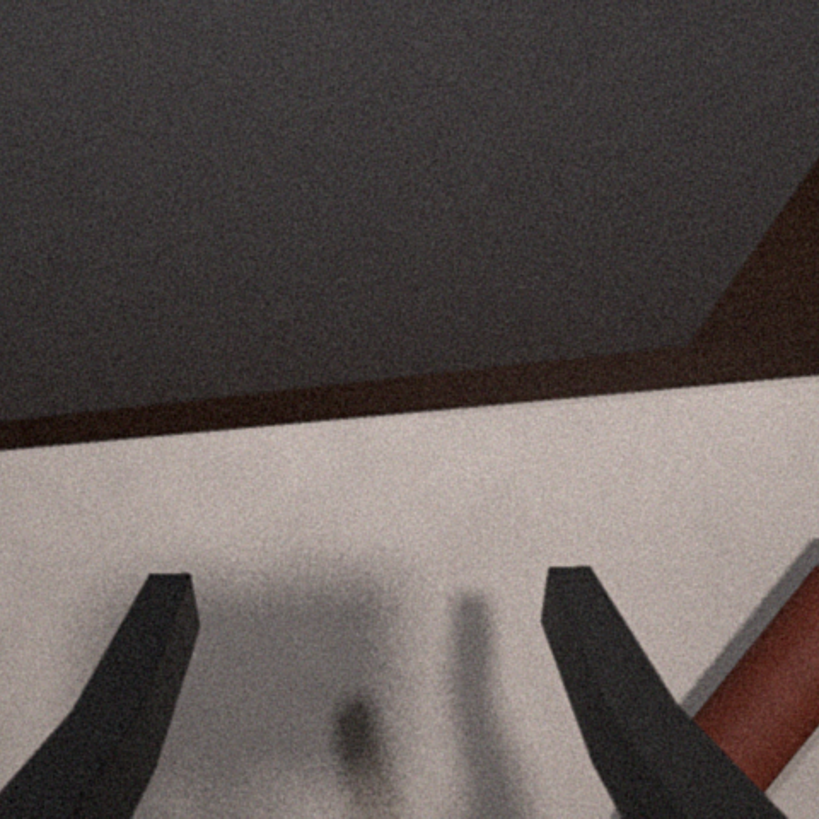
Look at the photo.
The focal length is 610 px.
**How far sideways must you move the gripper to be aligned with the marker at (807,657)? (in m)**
Seen from the wrist camera, the marker at (807,657) is offset from the fingertips by 0.09 metres right.

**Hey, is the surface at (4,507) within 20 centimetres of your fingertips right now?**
Yes

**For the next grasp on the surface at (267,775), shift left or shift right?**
To center on the surface at (267,775), the arm must translate left.

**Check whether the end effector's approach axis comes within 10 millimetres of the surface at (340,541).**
No

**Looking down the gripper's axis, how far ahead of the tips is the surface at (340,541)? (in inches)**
Along the gripper's pointing direction, the surface at (340,541) lies ahead of the fingertips by 2 inches.

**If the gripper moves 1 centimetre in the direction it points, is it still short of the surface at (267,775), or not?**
Yes

